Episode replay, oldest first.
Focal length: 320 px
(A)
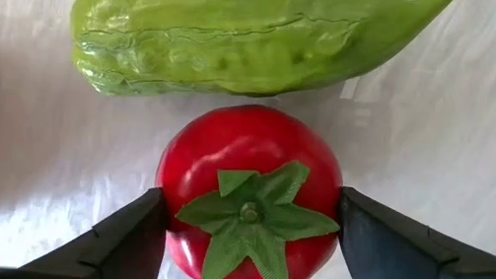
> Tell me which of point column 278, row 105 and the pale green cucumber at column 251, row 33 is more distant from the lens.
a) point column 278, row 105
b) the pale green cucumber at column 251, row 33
a
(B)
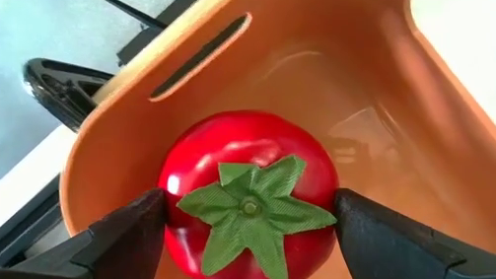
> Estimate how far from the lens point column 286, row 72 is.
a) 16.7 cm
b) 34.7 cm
a
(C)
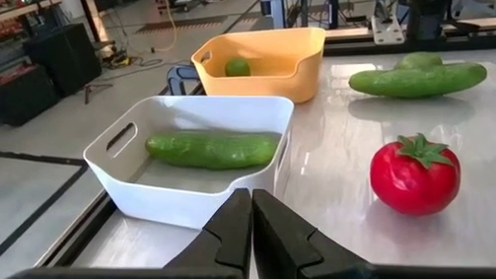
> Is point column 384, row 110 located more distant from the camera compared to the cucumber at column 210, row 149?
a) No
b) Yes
b
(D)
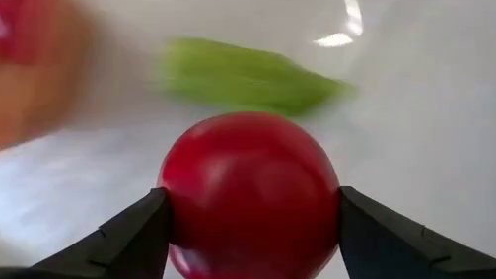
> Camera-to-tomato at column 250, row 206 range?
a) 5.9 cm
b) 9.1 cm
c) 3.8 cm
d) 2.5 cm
b
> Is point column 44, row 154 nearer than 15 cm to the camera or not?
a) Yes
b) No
b
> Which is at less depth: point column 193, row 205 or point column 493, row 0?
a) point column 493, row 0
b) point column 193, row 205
b
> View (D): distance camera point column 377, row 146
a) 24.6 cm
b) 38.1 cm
a
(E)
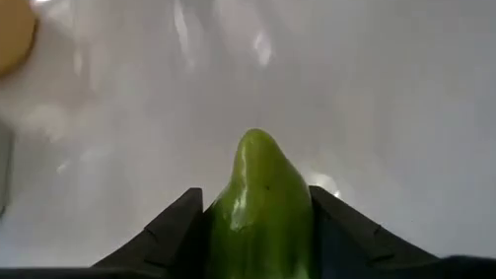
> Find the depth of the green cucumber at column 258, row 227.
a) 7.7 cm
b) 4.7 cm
a
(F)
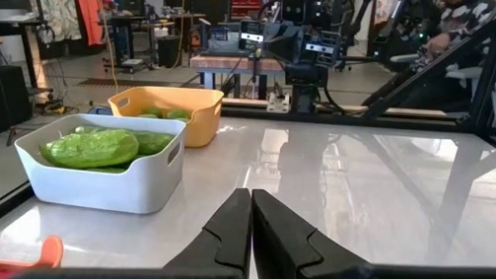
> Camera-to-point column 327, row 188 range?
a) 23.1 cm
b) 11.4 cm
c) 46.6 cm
c
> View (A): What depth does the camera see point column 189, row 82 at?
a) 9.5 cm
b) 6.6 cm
a
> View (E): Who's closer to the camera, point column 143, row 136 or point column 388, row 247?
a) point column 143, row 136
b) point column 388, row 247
b
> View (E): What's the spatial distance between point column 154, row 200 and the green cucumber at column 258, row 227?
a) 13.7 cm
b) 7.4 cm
a
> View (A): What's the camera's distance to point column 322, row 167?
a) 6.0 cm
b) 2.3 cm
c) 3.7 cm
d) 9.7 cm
d
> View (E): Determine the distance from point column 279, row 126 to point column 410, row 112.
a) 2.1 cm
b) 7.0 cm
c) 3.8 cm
b
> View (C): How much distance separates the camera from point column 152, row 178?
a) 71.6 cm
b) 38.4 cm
b
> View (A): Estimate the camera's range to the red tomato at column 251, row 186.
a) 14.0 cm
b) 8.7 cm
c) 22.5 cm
b
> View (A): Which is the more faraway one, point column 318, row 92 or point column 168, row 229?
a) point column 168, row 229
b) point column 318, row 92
b
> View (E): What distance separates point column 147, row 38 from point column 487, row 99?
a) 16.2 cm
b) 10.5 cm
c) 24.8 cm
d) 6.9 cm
c
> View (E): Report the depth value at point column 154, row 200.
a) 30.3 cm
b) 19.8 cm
b
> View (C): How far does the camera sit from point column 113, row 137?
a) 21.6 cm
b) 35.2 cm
b
